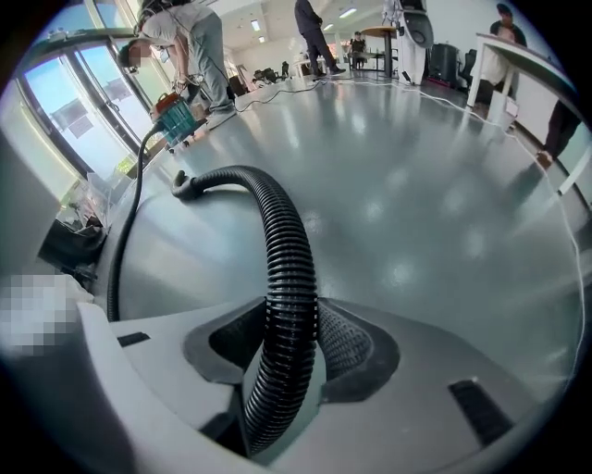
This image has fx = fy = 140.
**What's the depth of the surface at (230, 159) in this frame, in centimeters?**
41.7

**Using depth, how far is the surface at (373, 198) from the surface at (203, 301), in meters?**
0.339

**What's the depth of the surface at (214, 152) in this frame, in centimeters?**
51.0

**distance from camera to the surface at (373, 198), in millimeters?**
217

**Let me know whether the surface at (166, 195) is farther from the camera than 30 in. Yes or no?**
no

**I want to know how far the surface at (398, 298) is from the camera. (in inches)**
5.5

